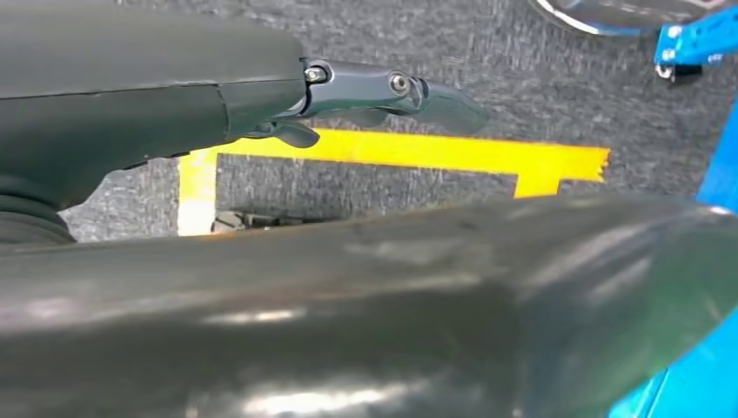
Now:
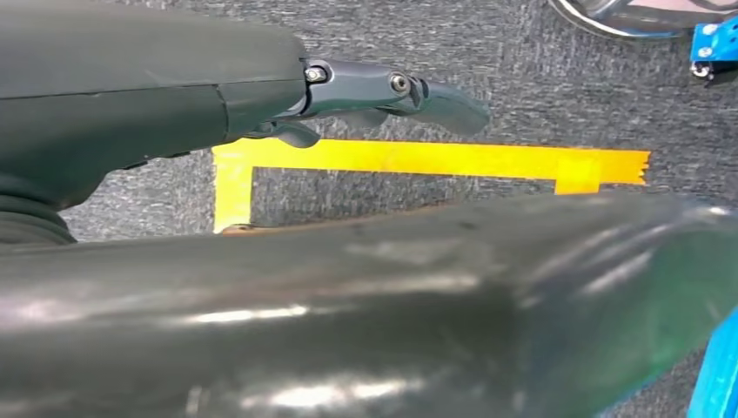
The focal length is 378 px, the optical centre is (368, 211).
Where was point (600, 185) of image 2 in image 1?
[560, 180]
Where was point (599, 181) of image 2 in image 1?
[559, 177]
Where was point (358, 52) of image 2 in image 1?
[327, 38]
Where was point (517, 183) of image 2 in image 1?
[480, 177]
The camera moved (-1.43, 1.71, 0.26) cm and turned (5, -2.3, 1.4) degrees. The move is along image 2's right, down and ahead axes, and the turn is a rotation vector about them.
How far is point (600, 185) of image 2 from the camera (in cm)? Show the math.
Same point in image 1: (560, 180)
Lens distortion: small
With the camera's turn undone = (560, 180) rotated by (-5, 2.3, -1.4) degrees = (578, 208)
Shift in y = 208 - 185 = 23 px
Pixels from centre = 208 - 211 = -3 px
Depth = (focal length · move down - pixels from centre · move ahead) / shift = (378 · 1.71 - (-3) · 0.26) / 23 = (646.38 - (-0.78)) / 23 = 647.16 / 23 = 28.1 cm
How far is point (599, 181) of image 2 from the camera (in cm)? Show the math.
Same point in image 1: (559, 177)
Lens distortion: small
With the camera's turn undone = (559, 177) rotated by (-5, 2.3, -1.4) degrees = (577, 205)
Shift in y = 205 - 181 = 24 px
Pixels from centre = 205 - 211 = -6 px
Depth = (focal length · move down - pixels from centre · move ahead) / shift = (378 · 1.71 - (-6) · 0.26) / 24 = (646.38 - (-1.56)) / 24 = 647.94 / 24 = 27.0 cm
